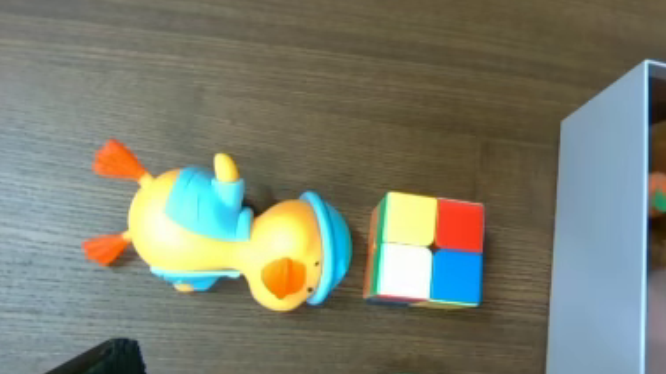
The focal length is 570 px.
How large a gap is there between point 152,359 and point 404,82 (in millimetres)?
202

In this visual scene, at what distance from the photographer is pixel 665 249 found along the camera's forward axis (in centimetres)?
27.7

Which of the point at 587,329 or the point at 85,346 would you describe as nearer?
the point at 587,329

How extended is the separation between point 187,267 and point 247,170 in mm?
72

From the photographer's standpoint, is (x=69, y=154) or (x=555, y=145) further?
(x=555, y=145)

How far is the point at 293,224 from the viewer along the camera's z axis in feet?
0.88

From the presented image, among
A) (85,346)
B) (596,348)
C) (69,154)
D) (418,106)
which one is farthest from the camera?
(418,106)

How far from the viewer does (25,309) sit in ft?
0.98

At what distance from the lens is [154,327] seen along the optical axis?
30.1cm

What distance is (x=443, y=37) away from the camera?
35.4 centimetres

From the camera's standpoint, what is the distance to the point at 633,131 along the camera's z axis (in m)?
0.26

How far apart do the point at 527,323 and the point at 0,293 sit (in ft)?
0.88

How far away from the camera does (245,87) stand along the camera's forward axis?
13.21 inches

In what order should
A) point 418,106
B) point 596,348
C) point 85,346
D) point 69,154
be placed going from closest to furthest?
1. point 596,348
2. point 85,346
3. point 69,154
4. point 418,106

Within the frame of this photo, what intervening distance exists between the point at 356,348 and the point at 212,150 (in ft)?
0.43

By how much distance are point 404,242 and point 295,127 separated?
0.10 meters

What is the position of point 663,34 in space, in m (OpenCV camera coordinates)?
(0.233, -0.108, 0.371)

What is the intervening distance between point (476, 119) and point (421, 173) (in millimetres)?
51

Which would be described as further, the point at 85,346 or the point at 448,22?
the point at 448,22

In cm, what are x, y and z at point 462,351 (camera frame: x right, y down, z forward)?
(7.1, 9.0, 30.8)

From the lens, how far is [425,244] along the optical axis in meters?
0.27

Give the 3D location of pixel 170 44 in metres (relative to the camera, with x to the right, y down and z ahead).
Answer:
(-0.091, -0.081, 0.338)

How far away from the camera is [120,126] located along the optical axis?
12.77 inches
